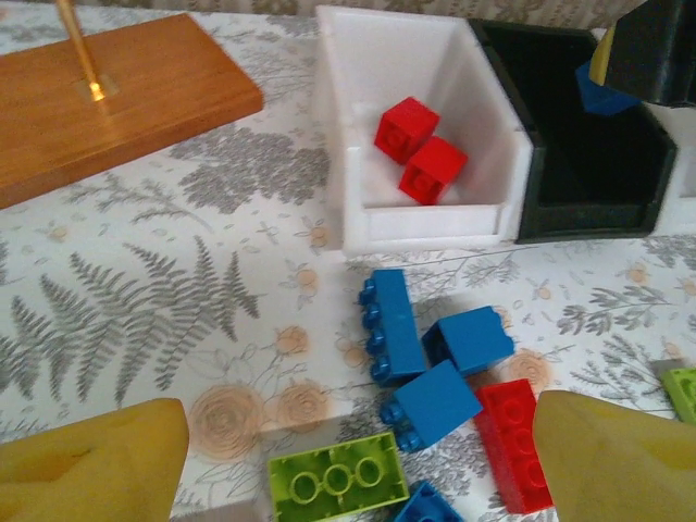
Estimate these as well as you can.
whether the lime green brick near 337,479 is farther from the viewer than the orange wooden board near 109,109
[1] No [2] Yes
1

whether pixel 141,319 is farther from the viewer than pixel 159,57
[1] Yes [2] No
2

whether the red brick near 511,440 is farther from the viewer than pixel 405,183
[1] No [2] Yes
1

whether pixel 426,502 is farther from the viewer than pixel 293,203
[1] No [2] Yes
1

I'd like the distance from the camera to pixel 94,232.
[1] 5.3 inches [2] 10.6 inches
2

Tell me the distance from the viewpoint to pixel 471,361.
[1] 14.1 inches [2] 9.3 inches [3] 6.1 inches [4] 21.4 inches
2

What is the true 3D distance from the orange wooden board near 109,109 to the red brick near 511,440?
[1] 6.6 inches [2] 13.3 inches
2

